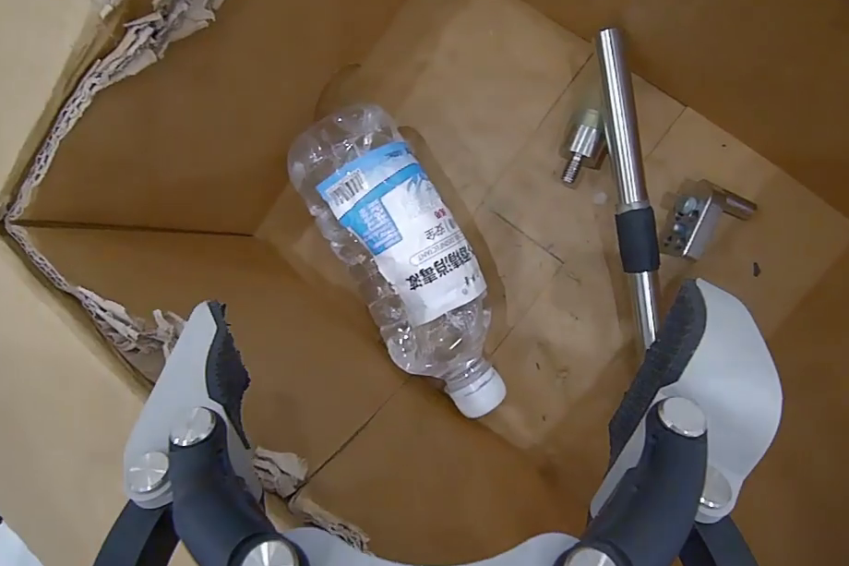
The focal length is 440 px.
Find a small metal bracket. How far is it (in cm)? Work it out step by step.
Pixel: (699, 204)
Opposite edges: (691, 259), (723, 189)
Apparent span = sqrt((723 - 691)**2 + (259 - 189)**2) = 77 px
Real span ~ 4.1 cm
Depth = focal length * real span / apparent span = 440 * 4.1 / 77 = 23.4 cm
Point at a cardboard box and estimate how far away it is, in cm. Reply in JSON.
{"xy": [113, 52], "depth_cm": 15.4}
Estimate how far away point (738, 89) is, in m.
0.20
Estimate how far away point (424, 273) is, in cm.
22.6
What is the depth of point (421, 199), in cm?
22.7
